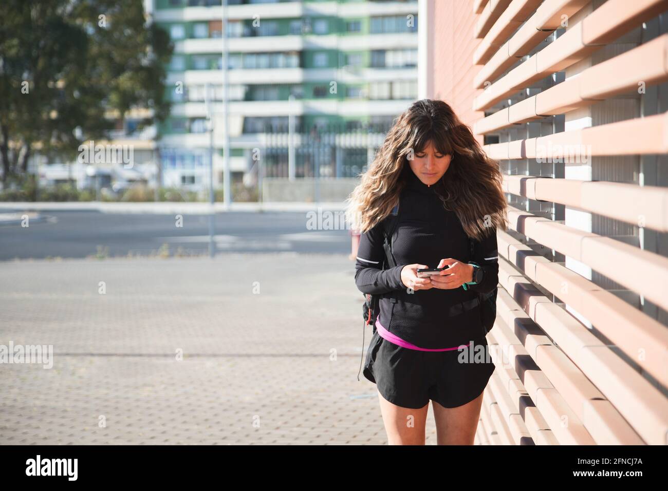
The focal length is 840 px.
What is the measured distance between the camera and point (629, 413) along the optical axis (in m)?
1.72

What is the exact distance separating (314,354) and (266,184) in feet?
111

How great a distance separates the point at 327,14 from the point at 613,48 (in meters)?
63.9

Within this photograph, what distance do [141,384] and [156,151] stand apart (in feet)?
124

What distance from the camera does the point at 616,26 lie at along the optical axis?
5.88 feet

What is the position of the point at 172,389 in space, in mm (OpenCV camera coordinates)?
(-1340, 1191, 6930)

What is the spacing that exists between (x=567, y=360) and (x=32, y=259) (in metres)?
18.2

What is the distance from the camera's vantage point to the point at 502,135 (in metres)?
4.89

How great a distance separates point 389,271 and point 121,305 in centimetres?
932

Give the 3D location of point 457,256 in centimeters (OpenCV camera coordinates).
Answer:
(45, 4, 303)

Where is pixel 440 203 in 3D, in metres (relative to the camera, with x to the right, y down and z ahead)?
(0.39, -0.15, 3.05)

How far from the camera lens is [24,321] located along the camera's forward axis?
10336mm

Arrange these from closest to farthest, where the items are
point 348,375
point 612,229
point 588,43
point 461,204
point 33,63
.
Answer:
point 588,43 → point 612,229 → point 461,204 → point 348,375 → point 33,63

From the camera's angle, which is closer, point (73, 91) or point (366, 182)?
point (366, 182)

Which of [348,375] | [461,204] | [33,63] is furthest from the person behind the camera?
[33,63]

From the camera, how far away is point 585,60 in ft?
8.18

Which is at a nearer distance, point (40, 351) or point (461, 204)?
point (461, 204)

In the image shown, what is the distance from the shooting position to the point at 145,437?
5488mm

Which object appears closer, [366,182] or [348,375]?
[366,182]

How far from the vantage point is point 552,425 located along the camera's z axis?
258 centimetres

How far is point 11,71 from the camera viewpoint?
41094 mm

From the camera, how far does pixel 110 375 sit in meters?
7.40
